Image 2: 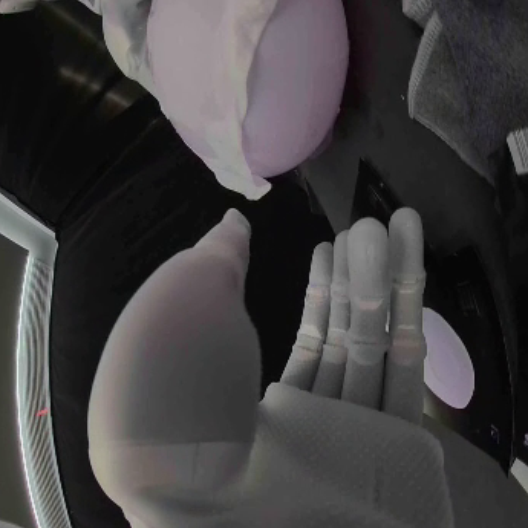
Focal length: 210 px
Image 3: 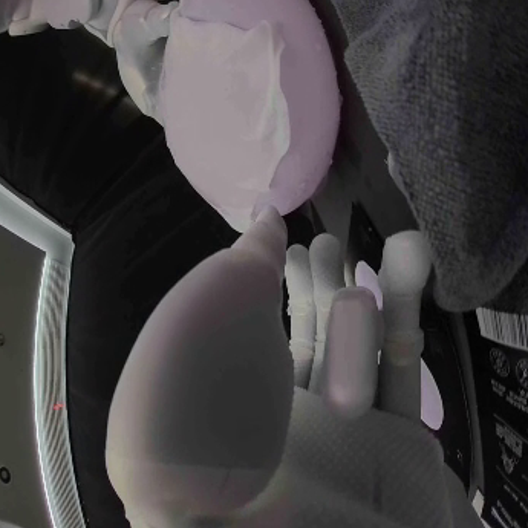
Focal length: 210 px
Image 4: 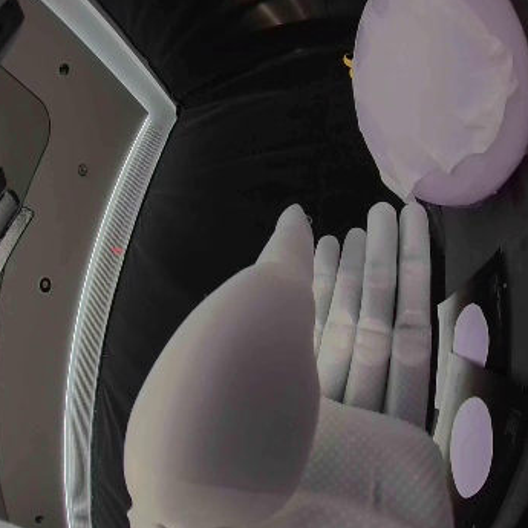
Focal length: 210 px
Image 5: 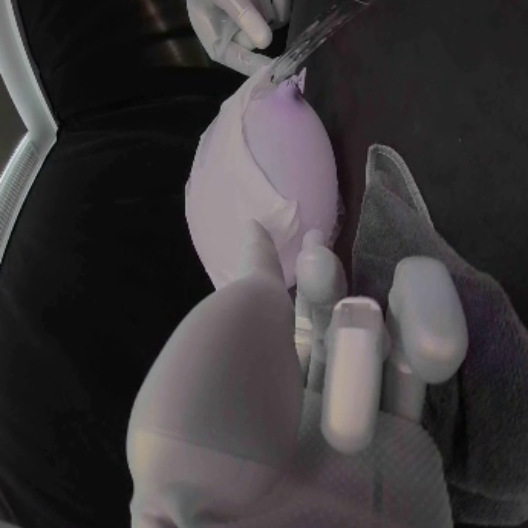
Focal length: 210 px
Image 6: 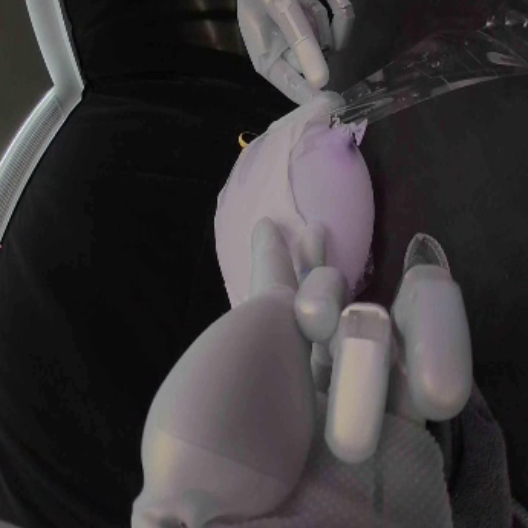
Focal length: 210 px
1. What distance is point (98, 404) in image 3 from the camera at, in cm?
It's 68.9 centimeters away.
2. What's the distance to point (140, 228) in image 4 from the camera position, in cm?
It's 117.1 centimeters away.
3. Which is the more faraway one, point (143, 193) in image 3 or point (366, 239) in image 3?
Farther: point (143, 193) in image 3
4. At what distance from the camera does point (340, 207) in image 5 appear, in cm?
Roughly 19.2 centimeters.
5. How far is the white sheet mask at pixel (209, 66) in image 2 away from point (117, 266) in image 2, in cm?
I get 97.3 centimeters.
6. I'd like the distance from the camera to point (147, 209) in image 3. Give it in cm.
I'd say 100.5 centimeters.
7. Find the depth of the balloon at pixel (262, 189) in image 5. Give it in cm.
Its depth is about 14.2 centimeters.
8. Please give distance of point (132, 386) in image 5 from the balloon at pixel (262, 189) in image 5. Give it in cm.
approx 66.8 centimeters
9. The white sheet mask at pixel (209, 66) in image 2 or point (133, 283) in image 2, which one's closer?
The white sheet mask at pixel (209, 66) in image 2 is nearer the lens.
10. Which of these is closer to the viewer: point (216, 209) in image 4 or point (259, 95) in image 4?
Closer: point (216, 209) in image 4
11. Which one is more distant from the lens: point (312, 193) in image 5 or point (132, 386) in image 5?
Point (132, 386) in image 5 is the more distant one.
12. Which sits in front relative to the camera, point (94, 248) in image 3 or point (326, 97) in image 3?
That's point (326, 97) in image 3.
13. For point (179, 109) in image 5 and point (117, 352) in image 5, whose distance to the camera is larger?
That would be point (179, 109) in image 5.
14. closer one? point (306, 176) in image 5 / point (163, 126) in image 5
Looks like point (306, 176) in image 5.
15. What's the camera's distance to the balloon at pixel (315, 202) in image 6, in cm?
Estimated at 13.6 centimeters.
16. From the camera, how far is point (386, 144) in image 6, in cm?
It's roughly 18.0 centimeters from the lens.
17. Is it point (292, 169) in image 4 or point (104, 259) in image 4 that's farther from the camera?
Point (104, 259) in image 4 is the more distant one.
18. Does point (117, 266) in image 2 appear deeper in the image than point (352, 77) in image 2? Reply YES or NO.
YES
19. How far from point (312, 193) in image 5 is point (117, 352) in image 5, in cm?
Looks like 73.1 centimeters.
